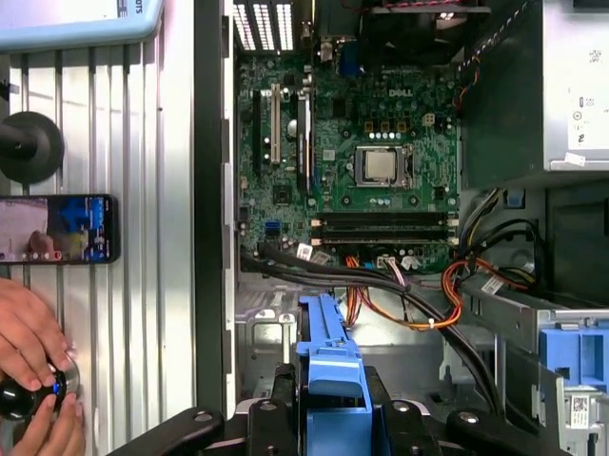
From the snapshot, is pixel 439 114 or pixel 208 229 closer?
pixel 208 229

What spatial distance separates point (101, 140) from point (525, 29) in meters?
0.442

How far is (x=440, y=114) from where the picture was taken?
420 mm

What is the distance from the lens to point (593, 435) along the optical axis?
27.3 cm

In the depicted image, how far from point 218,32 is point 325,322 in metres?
0.218

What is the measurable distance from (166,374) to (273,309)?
22.0 cm

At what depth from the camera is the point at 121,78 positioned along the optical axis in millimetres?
436

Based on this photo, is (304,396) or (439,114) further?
(439,114)

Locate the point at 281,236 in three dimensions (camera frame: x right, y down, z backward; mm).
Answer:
(-26, 4, -420)

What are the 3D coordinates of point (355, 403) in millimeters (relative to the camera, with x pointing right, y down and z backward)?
(16, 53, -117)

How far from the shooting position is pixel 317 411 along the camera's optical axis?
0.369ft

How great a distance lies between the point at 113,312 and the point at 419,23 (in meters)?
0.432

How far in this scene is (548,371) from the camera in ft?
0.840

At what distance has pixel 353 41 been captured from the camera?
1.265 ft

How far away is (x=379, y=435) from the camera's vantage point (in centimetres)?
10.8

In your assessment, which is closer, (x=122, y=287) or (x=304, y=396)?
(x=304, y=396)

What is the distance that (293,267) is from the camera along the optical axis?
1.172ft

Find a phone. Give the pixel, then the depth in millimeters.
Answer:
(56, 228), 425 millimeters
